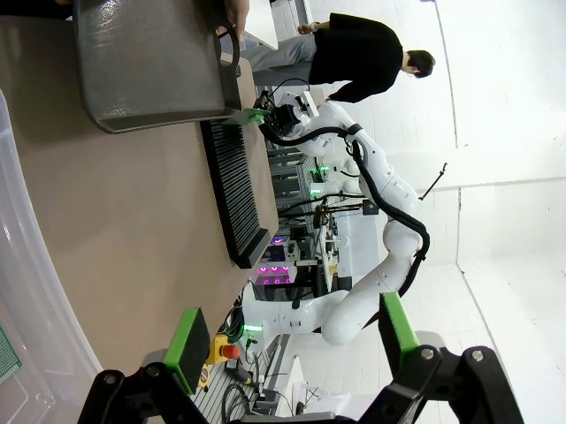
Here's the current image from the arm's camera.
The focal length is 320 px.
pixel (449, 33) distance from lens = 3.34 m
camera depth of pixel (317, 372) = 3.34 m
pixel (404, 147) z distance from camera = 4.05 m
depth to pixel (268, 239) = 0.90 m
